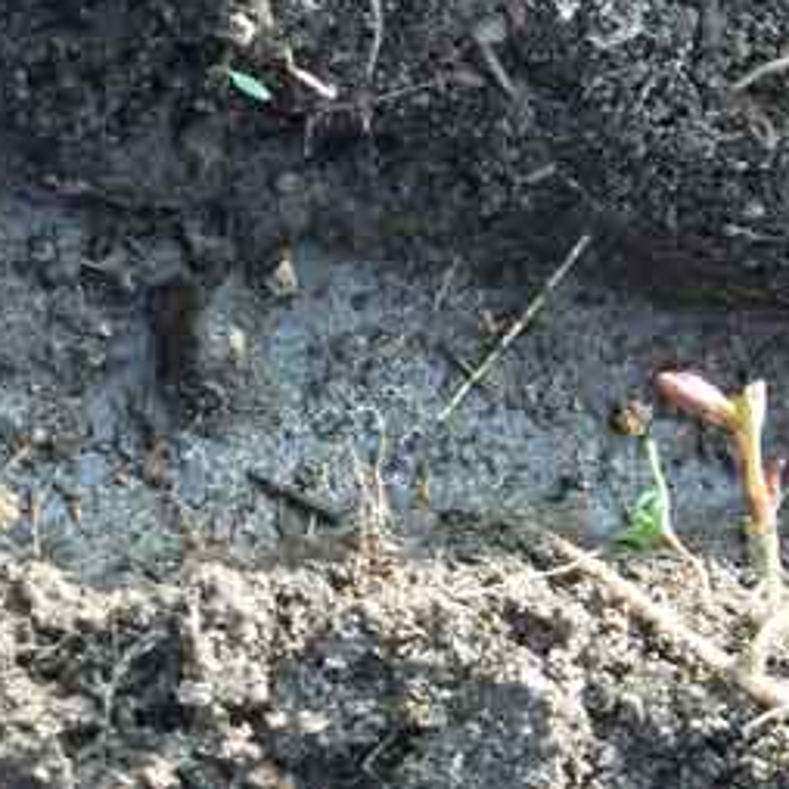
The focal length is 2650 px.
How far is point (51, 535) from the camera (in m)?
0.218
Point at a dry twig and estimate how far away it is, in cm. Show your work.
Position in the image: (514, 330)
Edge pixels: (436, 424), (591, 237)
Apparent size = √((591 - 436)² + (424 - 237)²) = 243 px
True size ≈ 2.2 cm
Distance = focal length · true size / apparent size = 2650 · 2.2 / 243 = 24.0 cm
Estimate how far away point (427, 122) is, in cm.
22.9
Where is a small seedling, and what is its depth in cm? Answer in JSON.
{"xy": [768, 573], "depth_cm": 22.3}
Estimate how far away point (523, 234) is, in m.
0.240
